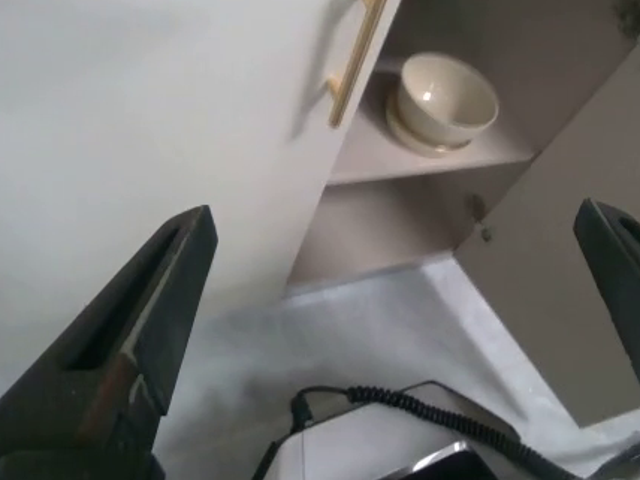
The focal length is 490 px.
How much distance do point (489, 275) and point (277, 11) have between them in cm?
70.2

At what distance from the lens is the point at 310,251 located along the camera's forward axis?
2.899 feet

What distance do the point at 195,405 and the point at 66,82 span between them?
58.6 centimetres

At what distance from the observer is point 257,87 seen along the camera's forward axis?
413 mm

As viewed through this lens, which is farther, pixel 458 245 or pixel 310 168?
pixel 458 245

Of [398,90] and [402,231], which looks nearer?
[398,90]

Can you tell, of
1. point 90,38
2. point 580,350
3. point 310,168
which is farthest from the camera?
point 580,350

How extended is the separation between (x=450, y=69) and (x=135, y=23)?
0.525m

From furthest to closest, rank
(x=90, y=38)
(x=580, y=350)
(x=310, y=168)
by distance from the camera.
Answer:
(x=580, y=350) > (x=310, y=168) > (x=90, y=38)

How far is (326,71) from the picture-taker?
0.421m

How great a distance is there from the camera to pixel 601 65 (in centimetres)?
64.9

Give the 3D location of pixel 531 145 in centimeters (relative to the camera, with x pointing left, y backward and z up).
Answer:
(-34.1, -75.9, 15.2)

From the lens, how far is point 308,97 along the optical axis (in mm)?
444

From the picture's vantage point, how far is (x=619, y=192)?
66.2 centimetres

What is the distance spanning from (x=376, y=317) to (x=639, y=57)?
2.056ft

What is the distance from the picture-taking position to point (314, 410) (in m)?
0.657

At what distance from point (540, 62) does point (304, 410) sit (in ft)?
2.048

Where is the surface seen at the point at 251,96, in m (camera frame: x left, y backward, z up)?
(0.056, -0.419, 0.121)

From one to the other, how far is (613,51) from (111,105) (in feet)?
2.062

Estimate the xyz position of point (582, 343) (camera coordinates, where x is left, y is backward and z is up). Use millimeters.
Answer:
(-439, -777, -173)

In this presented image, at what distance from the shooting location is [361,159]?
24.63 inches

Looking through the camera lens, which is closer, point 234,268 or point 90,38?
point 90,38

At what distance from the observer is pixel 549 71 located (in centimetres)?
72.3
